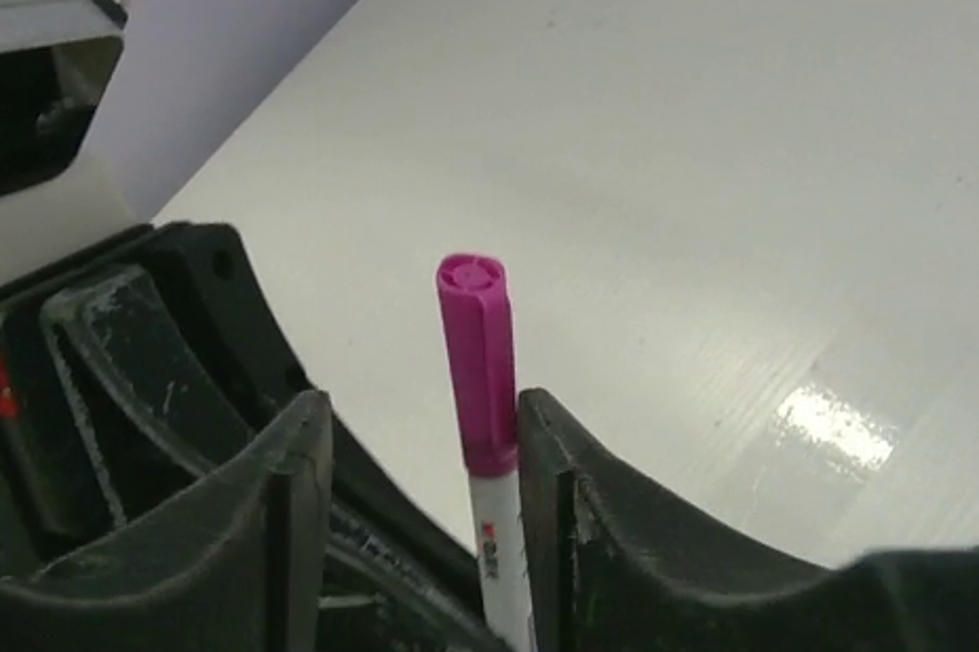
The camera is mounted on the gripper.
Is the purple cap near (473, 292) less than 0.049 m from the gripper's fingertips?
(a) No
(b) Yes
(b) Yes
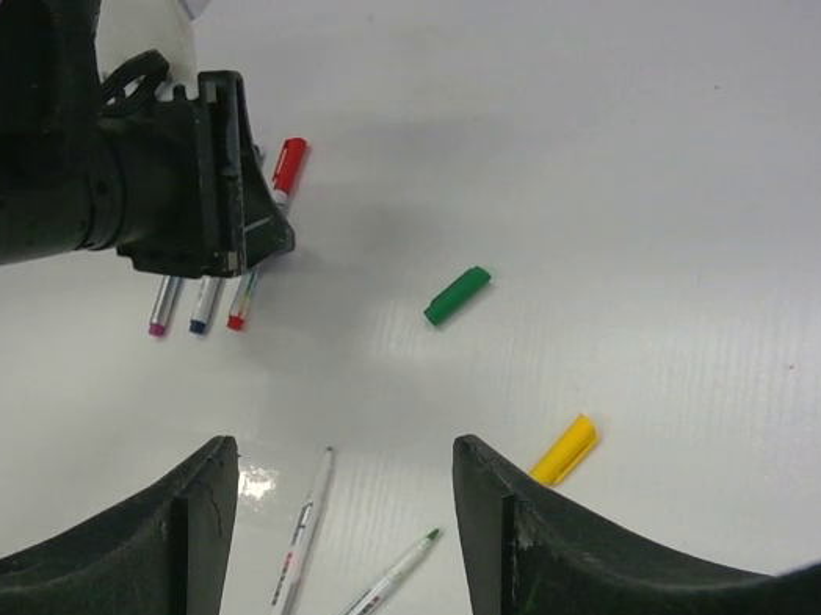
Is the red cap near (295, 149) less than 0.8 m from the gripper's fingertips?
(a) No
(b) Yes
(b) Yes
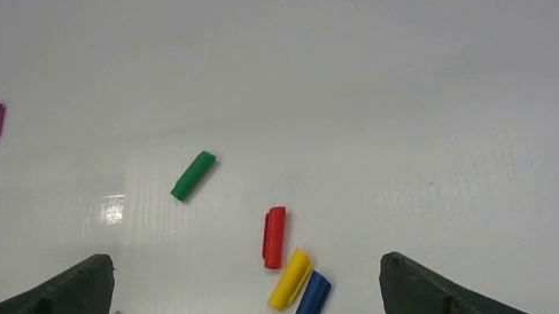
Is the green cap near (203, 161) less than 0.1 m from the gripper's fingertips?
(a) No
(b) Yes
(a) No
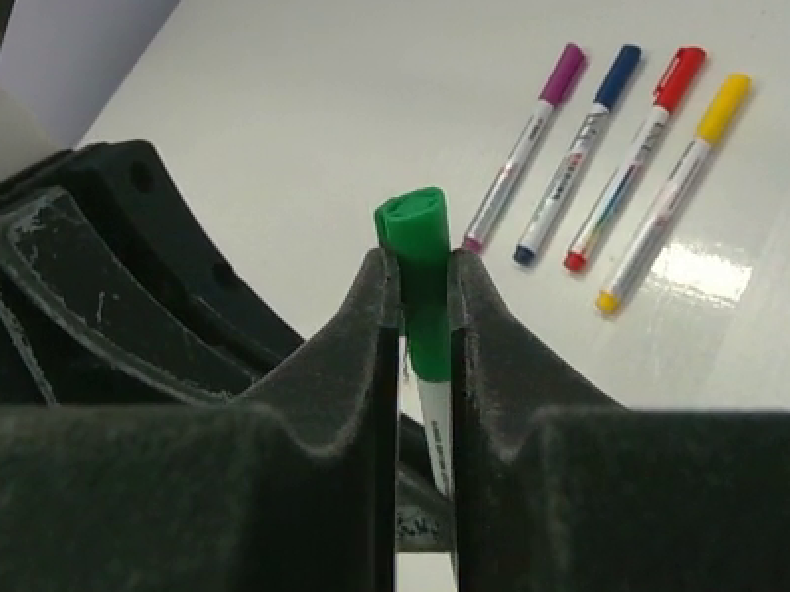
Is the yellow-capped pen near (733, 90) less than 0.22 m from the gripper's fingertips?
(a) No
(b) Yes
(a) No
